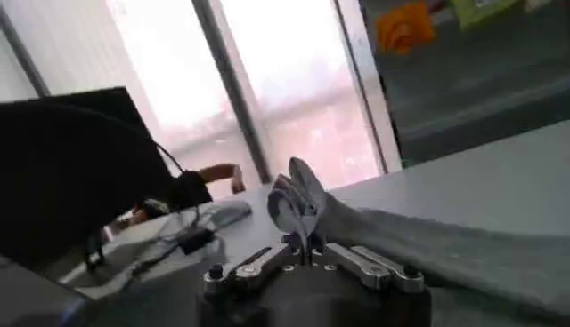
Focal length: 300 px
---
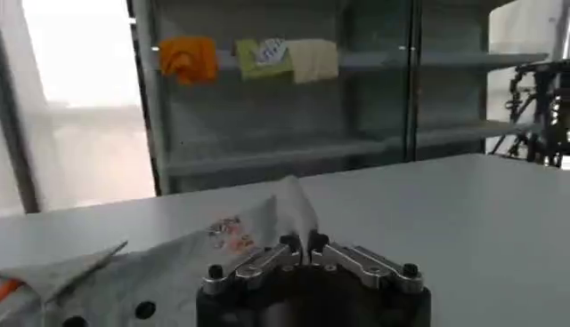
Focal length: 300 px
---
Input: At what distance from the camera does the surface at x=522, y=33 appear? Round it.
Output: 221 cm.
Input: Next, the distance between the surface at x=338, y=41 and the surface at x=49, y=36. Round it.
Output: 139 cm.
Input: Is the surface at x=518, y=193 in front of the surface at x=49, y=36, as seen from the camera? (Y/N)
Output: Y.
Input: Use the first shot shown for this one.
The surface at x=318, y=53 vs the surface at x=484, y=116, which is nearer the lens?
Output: The surface at x=484, y=116.
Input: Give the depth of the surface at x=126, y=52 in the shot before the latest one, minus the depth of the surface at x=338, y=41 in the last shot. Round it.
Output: 25 cm.
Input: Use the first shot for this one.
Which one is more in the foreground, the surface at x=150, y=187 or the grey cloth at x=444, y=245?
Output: The grey cloth at x=444, y=245.
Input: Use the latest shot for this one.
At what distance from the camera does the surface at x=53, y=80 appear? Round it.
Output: 139 cm.
